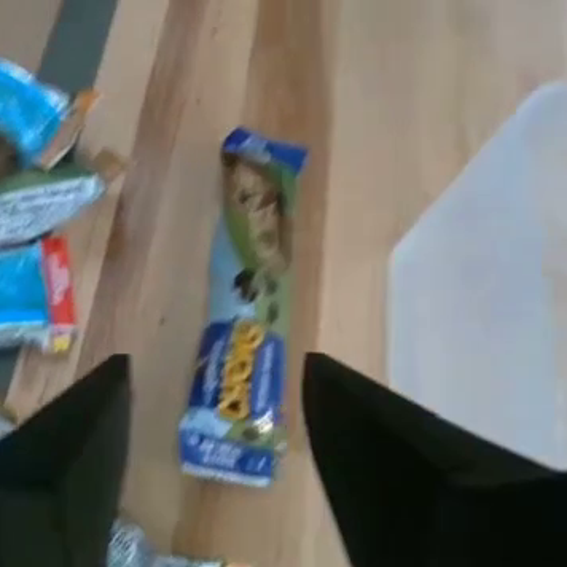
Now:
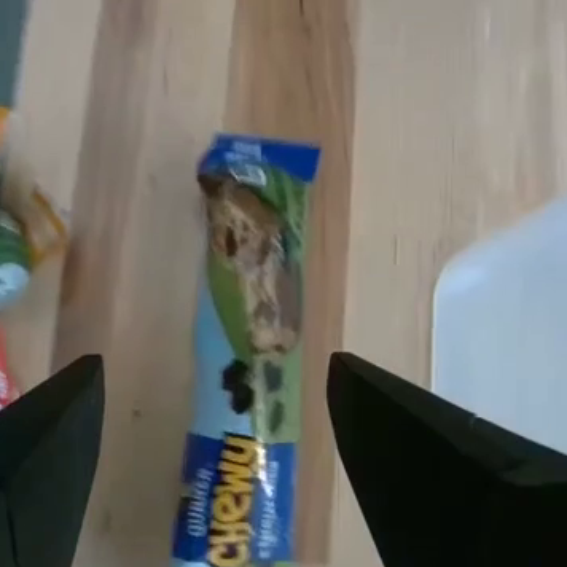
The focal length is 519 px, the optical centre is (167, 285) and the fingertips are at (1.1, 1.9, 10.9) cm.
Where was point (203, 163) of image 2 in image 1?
[225, 145]
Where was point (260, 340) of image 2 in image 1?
[262, 257]
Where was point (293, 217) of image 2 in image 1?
[287, 188]
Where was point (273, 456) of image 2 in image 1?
[269, 339]
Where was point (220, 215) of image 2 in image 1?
[235, 178]
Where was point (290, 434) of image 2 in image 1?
[282, 326]
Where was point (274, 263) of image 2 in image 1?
[274, 210]
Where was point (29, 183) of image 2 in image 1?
[99, 147]
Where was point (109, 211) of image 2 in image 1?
[150, 183]
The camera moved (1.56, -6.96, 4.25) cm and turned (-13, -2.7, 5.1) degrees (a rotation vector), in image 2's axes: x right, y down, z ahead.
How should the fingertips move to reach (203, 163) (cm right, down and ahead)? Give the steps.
In image 1: (225, 145)
Lens distortion: small
Corrected for the turn = (225, 145) rotated by (13, 2.7, -5.1) degrees = (237, 0)
Shift in y = 0 - 163 = -163 px
Pixels from centre = 0 - 285 = -285 px
Depth = (focal length * move down - pixels from centre * move ahead) / shift = (519 * (-6.96) - (-285) * 4.25) / (-163) = (-3612.24 - (-1211.25)) / (-163) = -2400.99 / (-163) = 14.7 cm
Right of the camera = (x - centre x) * depth / focal length = (203 - 167) * 14.7 / 519 = 1.0 cm
Down from the camera = (y - centre y) * depth / focal length = (163 - 285) * 14.7 / 519 = -3.5 cm
From the fingertips = (right, down, depth) - fingertips = (1.0, -3.5, 14.7) - (1.1, 1.9, 10.9) = (-0.1, -5.4, 3.8) cm
Would the fingertips close on that exact spot? no
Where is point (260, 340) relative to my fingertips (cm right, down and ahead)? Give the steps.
In image 1: (262, 257)
Lens distortion: small
Corrected for the turn = (262, 257) rotated by (13, 2.7, -5.1) degrees = (284, 124)
Shift in y = 124 - 340 = -216 px
Pixels from centre = 124 - 285 = -161 px
Depth = (focal length * move down - pixels from centre * move ahead) / shift = (519 * (-6.96) - (-161) * 4.25) / (-216) = (-3612.24 - (-684.25)) / (-216) = -2927.99 / (-216) = 13.6 cm
Right of the camera = (x - centre x) * depth / focal length = (260 - 167) * 13.6 / 519 = 2.4 cm
Down from the camera = (y - centre y) * depth / focal length = (340 - 285) * 13.6 / 519 = 1.4 cm
From the fingertips = (right, down, depth) - fingertips = (2.4, 1.4, 13.6) - (1.1, 1.9, 10.9) = (1.3, -0.5, 2.7) cm
Would the fingertips close on that exact spot? no
